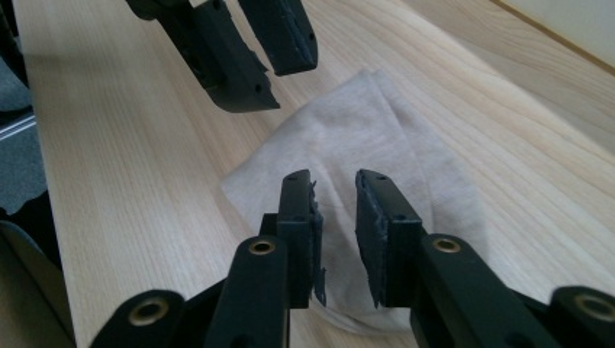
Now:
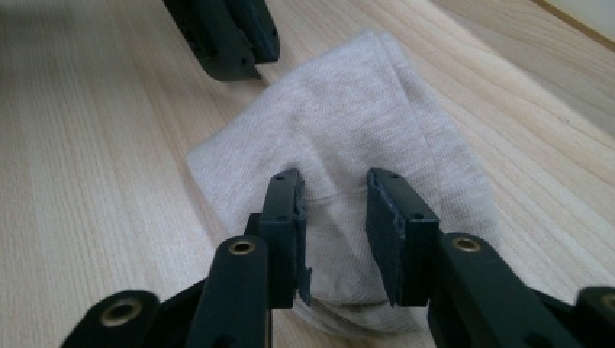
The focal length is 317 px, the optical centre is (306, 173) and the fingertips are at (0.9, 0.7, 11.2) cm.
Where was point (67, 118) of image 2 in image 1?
[121, 144]
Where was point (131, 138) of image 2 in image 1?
[179, 161]
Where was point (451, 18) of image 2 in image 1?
[461, 44]
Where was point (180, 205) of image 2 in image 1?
[229, 221]
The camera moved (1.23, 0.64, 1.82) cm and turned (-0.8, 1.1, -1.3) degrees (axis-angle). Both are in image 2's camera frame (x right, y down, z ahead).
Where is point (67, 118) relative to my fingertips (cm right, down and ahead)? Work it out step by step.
In image 1: (121, 144)
Lens distortion: small
Corrected for the turn = (121, 144) rotated by (0.8, -1.1, 1.3) degrees = (113, 135)
Shift in x = 113 - 67 = 46 px
Pixels from centre = 113 - 306 = -193 px
Depth = (focal length · move right - pixels from centre · move ahead) / shift = (317 · 1.23 - (-193) · 1.82) / 46 = (389.91 - (-351.26)) / 46 = 741.17 / 46 = 16.1 cm
Right of the camera ≈ -12.3 cm
Down from the camera ≈ -2.9 cm
From the fingertips = (right, down, depth) - fingertips = (-12.3, -2.9, 16.1) - (0.9, 0.7, 11.2) = (-13.2, -3.6, 4.9) cm
Between the fingers? no
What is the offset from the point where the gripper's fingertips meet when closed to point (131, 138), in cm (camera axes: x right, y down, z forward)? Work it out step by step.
In image 1: (179, 161)
Lens distortion: small
Corrected for the turn = (179, 161) rotated by (0.8, -1.1, 1.3) degrees = (172, 153)
Shift in x = 172 - 131 = 41 px
Pixels from centre = 172 - 306 = -134 px
Depth = (focal length · move right - pixels from centre · move ahead) / shift = (317 · 1.23 - (-134) · 1.82) / 41 = (389.91 - (-243.88)) / 41 = 633.79 / 41 = 15.5 cm
Right of the camera = (x - centre x) · depth / focal length = (131 - 306) · 15.5 / 317 = -8.6 cm
Down from the camera = (y - centre y) · depth / focal length = (138 - 173) · 15.5 / 317 = -1.7 cm
From the fingertips = (right, down, depth) - fingertips = (-8.6, -1.7, 15.5) - (0.9, 0.7, 11.2) = (-9.5, -2.4, 4.3) cm
Between the fingers? no
